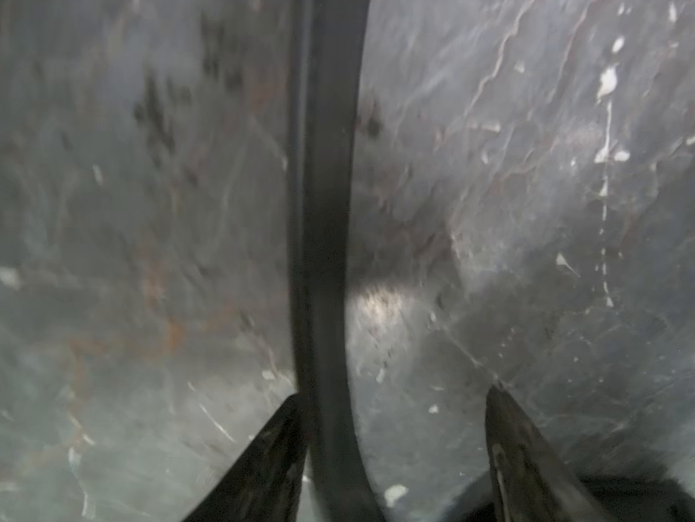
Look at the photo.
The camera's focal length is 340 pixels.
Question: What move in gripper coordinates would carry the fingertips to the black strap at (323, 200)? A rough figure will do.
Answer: You'd move 2 cm to the left, 6 cm up and 2 cm forward.

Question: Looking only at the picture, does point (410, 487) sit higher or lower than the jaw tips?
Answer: Point (410, 487) is lower in the picture.

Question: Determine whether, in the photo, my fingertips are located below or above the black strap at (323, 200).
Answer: The fingertips appear below the black strap at (323, 200) in the photo.

